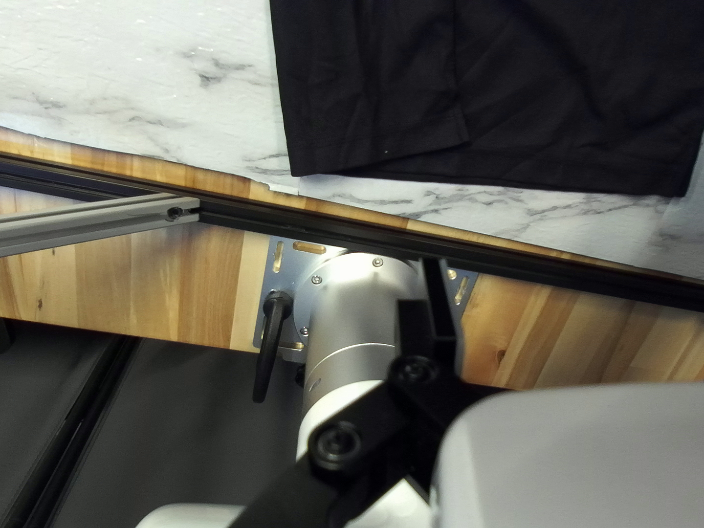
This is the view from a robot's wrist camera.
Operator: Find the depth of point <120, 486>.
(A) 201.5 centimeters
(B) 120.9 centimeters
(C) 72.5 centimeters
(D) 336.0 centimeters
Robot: (C) 72.5 centimeters
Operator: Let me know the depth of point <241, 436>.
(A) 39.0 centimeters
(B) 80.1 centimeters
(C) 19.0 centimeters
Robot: (B) 80.1 centimeters
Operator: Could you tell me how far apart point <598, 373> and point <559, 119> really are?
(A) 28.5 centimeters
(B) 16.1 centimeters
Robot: (A) 28.5 centimeters
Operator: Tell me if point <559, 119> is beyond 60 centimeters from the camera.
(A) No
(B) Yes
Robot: (A) No
